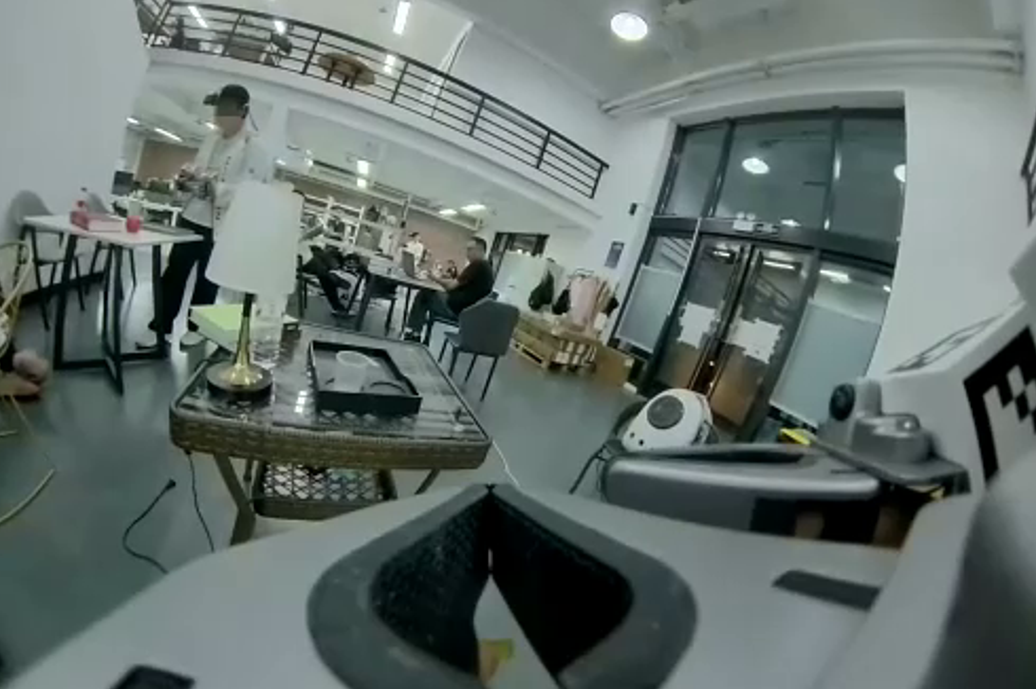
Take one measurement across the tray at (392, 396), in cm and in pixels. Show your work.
Physical size ≈ 23.1 cm
Edges: (311, 374), (410, 383)
Apparent size = √((410 − 311)² + (383 − 374)²) = 99 px
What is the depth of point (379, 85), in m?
3.700
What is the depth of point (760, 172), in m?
3.129
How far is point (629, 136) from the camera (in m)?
4.862
